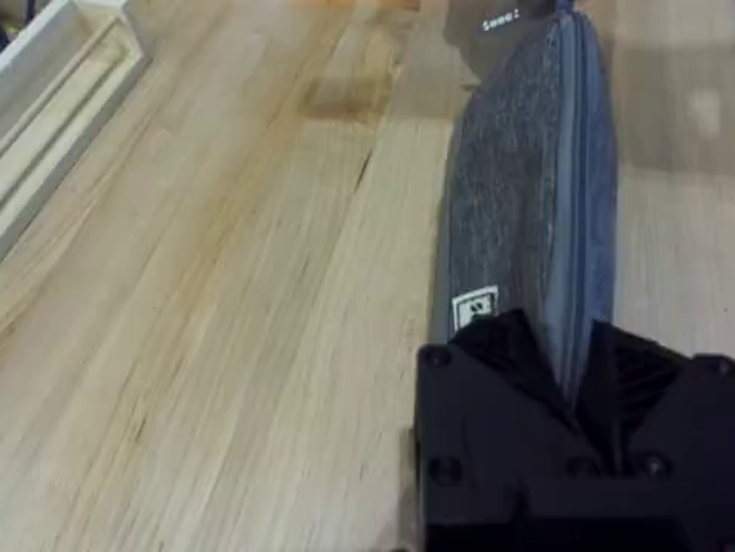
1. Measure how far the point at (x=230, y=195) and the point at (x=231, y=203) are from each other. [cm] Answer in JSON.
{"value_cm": 0.6}
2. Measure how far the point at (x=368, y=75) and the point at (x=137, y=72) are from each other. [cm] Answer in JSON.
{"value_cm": 14.8}
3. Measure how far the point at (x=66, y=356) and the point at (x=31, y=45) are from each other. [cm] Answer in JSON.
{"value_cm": 18.4}
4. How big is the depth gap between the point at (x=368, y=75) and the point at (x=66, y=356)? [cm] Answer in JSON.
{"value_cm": 9.3}
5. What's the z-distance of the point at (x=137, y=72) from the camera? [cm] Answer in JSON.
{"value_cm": 36.9}
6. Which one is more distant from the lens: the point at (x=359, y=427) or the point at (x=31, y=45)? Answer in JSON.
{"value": "point at (x=31, y=45)"}
